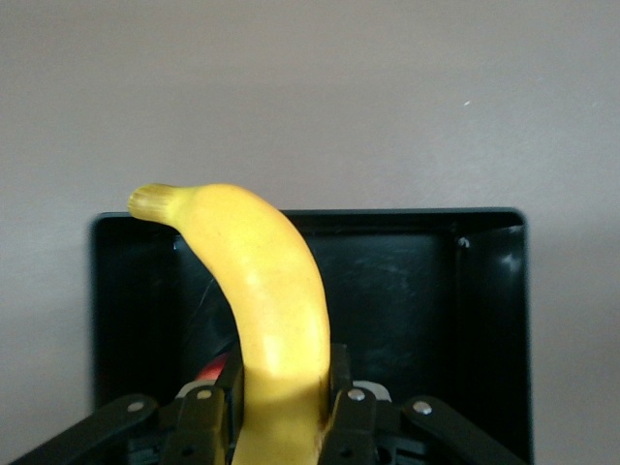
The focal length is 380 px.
depth of the banana at (266, 301)
A rough figure will do. Spell it out.
five inches
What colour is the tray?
Black
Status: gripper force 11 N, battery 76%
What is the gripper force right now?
The gripper force is 11 N.
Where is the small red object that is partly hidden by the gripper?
In the tray
Of the spot at pixel (310, 387) and the spot at pixel (74, 121), which is a longer way from the camera?
the spot at pixel (74, 121)
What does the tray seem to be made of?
It seems to be made of shiny plastic.
